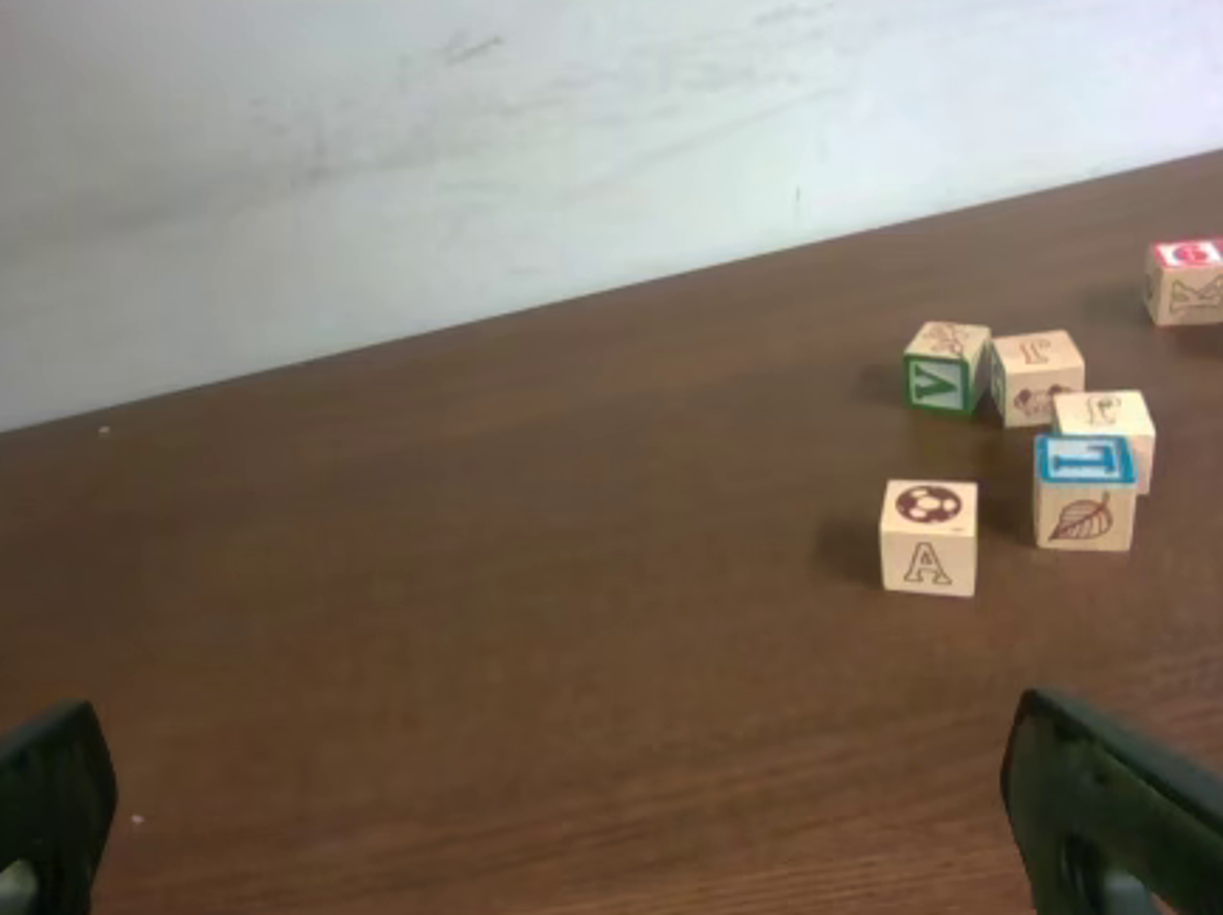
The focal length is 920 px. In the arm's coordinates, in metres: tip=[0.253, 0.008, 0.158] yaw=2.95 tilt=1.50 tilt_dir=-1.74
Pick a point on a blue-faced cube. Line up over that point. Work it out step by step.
Blue-faced cube: at (1086, 478)
Spot straight below the gripper: below the image
Error right in the image ≈ 0.152 m
Error up in the image ≈ 0.198 m
Image right, in the arm's axes = (cos(yaw), sin(yaw)) = (cos(2.95), sin(2.95)) = (-0.982, 0.190)
Image up, in the arm's axes = (-sin(yaw), cos(yaw)) = (-0.190, -0.982)
Move = error right · image right + error up · image up = 0.152 · (-0.982, 0.190) + 0.198 · (-0.190, -0.982) = (-0.187, -0.166) m
Goal = tip + move = (0.253, 0.008) + (-0.187, -0.166) = (0.066, -0.158) m
Distance to move = √((-0.187)² + (-0.166)²) = 0.250 m
Lined up already (within 0.02 m)? 0.250 ≥ 0.02, so no
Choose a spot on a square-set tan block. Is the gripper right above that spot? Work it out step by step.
Square-set tan block: at (930, 506)
Spot straight below the gripper: below the image
Error right in the image ≈ 0.100 m
Error up in the image ≈ 0.199 m
Image right, in the arm's axes = (cos(yaw), sin(yaw)) = (cos(2.95), sin(2.95)) = (-0.982, 0.190)
Image up, in the arm's axes = (-sin(yaw), cos(yaw)) = (-0.190, -0.982)
Move = error right · image right + error up · image up = 0.100 · (-0.982, 0.190) + 0.199 · (-0.190, -0.982) = (-0.136, -0.176) m
Goal = tip + move = (0.253, 0.008) + (-0.136, -0.176) = (0.117, -0.168) m
Distance to move = √((-0.136)² + (-0.176)²) = 0.222 m
Lined up (within 0.02 m)? 0.222 ≥ 0.02, so no
